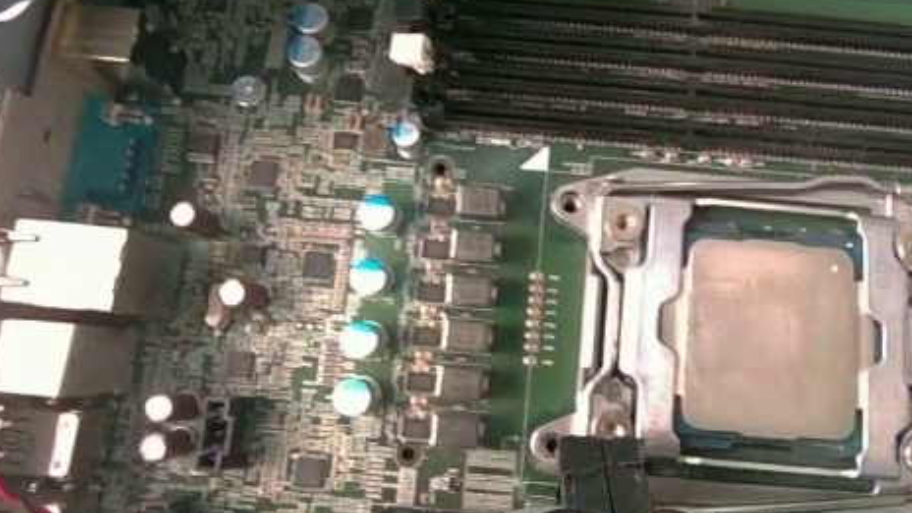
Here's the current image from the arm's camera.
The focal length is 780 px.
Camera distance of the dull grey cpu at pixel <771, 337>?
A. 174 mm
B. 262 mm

A

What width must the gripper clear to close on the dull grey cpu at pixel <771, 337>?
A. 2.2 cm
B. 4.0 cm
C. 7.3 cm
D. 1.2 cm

B

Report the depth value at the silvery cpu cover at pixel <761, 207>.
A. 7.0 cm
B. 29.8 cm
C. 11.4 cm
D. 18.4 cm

D

